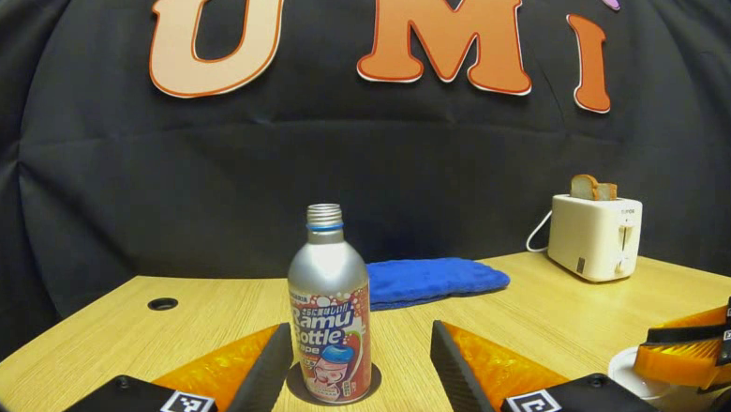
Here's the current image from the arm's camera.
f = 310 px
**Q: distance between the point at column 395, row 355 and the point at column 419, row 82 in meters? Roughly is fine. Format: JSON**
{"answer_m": 0.42}

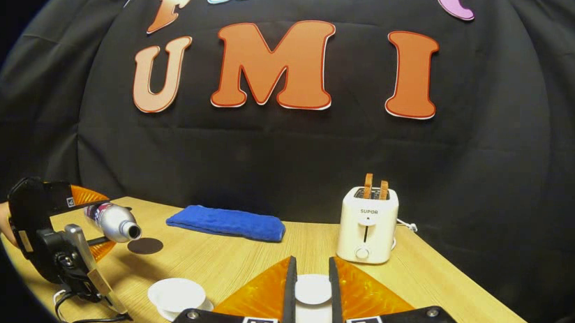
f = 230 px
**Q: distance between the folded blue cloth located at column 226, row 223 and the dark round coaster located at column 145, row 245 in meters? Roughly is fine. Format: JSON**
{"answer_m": 0.25}

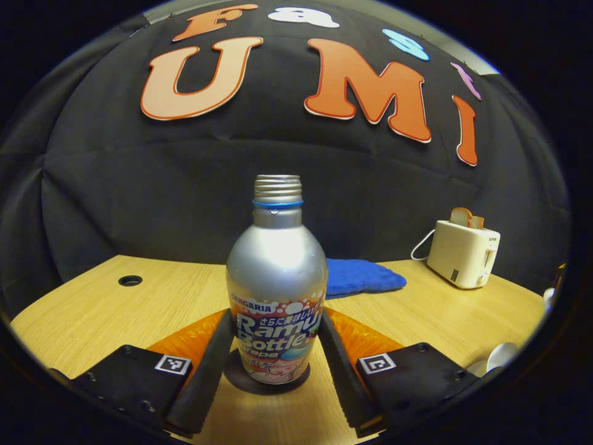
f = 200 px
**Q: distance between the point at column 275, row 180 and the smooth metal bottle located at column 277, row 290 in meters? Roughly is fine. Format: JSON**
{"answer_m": 0.06}

